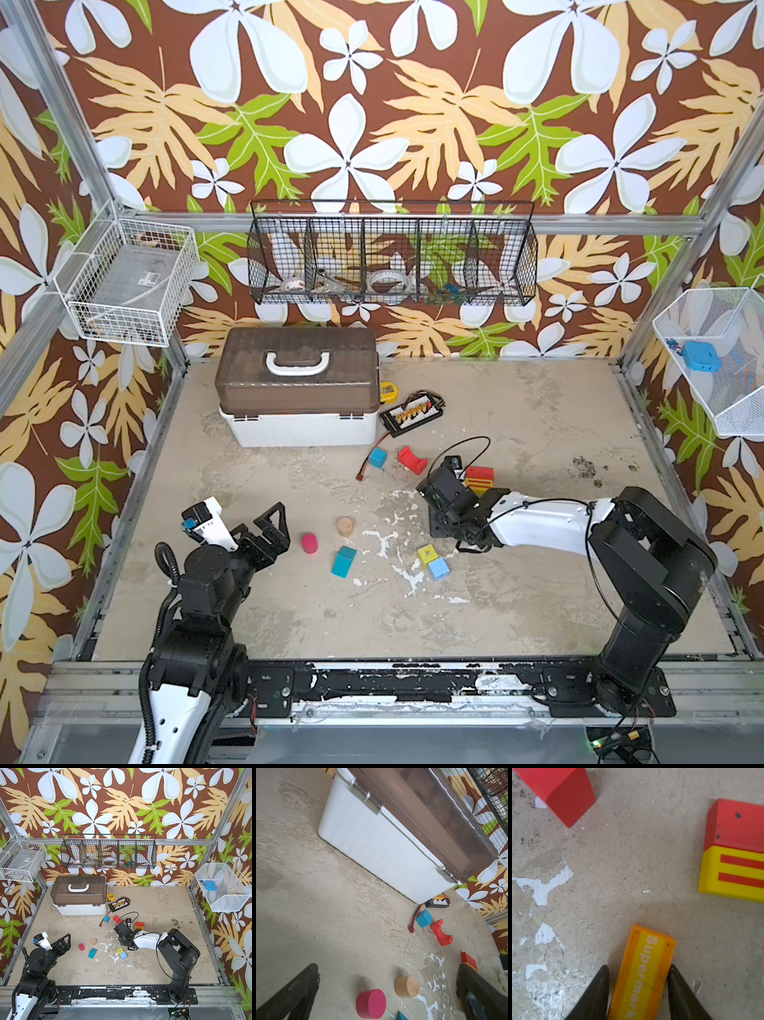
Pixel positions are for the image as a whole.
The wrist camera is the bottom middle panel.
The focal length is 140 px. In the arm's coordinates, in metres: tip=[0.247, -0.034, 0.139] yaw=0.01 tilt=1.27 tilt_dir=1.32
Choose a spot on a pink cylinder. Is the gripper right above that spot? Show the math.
Pink cylinder: at (371, 1003)
Spot straight below the gripper: (317, 995)
Offset right in the picture ≈ 0.060 m
Offset up in the picture ≈ -0.007 m
Picture right, in the arm's axes = (cos(yaw), sin(yaw)) = (cos(0.01), sin(0.01)) = (1.000, 0.010)
Picture up, in the arm's axes = (-sin(yaw), cos(yaw)) = (-0.010, 1.000)
Move = offset right * picture right + offset up * picture up = 0.060 * (1.000, 0.010) + (-0.007) * (-0.010, 1.000) = (0.060, -0.006) m
New position = tip + move = (0.247, -0.034) + (0.060, -0.006) = (0.307, -0.040) m
Length of the move = sqrt(0.060^2 + (-0.006)^2) = 0.060 m
Lined up (within 0.02 m)? 0.060 >= 0.02, so no
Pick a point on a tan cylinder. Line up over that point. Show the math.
Tan cylinder: at (406, 985)
Spot straight below the gripper: (317, 995)
Offset right in the picture ≈ 0.126 m
Offset up in the picture ≈ 0.018 m
Picture right, in the arm's axes = (cos(yaw), sin(yaw)) = (cos(0.01), sin(0.01)) = (1.000, 0.010)
Picture up, in the arm's axes = (-sin(yaw), cos(yaw)) = (-0.010, 1.000)
Move = offset right * picture right + offset up * picture up = 0.126 * (1.000, 0.010) + 0.018 * (-0.010, 1.000) = (0.126, 0.019) m
New position = tip + move = (0.247, -0.034) + (0.126, 0.019) = (0.373, -0.015) m
Length of the move = sqrt(0.126^2 + 0.019^2) = 0.127 m
Lined up before the move (within 0.02 m)? 0.127 >= 0.02, so no
